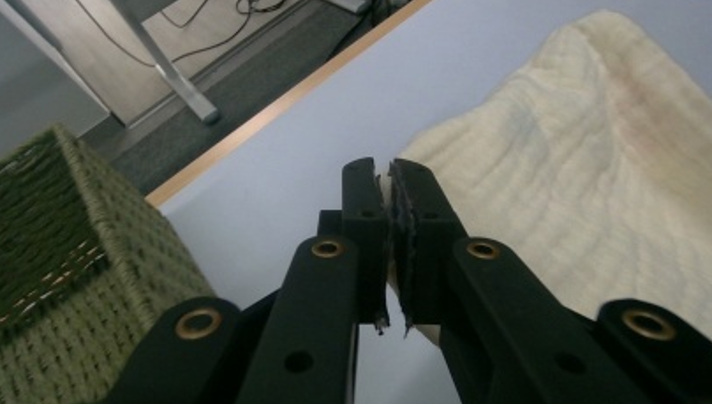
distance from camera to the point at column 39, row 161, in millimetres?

248 millimetres.

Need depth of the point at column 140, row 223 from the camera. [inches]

9.4 inches.

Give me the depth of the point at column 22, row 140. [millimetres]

1256 millimetres.

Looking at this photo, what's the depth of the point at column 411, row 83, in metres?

0.363 metres.

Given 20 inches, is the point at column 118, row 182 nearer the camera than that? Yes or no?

Yes.

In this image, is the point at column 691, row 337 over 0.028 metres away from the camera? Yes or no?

Yes.

